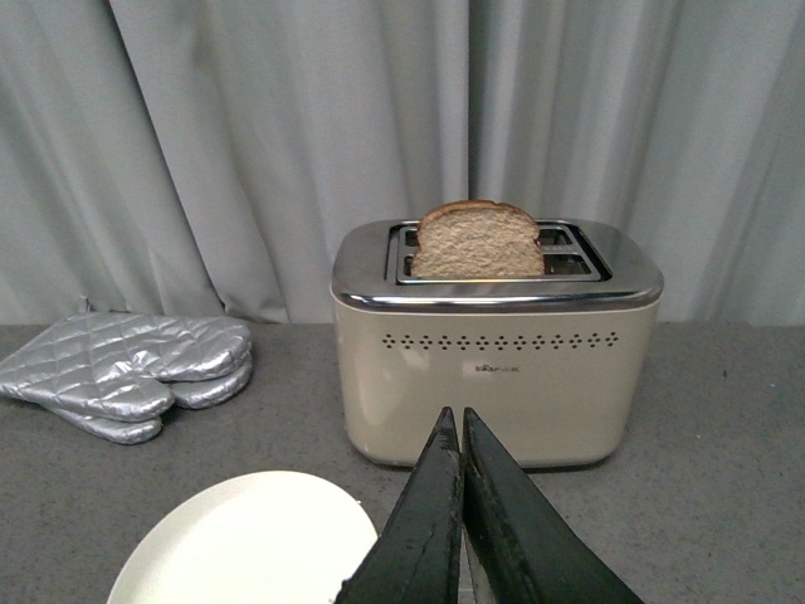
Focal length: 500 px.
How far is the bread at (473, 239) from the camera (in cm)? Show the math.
Actual span ≈ 8.7 cm
Opposite edges: (418, 239), (536, 239)
Span in pixels = 536 - 418 = 118 px
Distance from the camera = focal length · actual span / span in pixels = 500 · 8.7 / 118 = 36.9 cm
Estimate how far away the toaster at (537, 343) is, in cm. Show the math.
Actual span ≈ 23.2 cm
Opposite edges: (337, 343), (648, 343)
Span in pixels = 648 - 337 = 311 px
Distance from the camera = focal length · actual span / span in pixels = 500 · 23.2 / 311 = 37.3 cm
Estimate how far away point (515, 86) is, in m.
0.51
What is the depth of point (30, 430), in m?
0.49
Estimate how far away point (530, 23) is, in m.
0.49
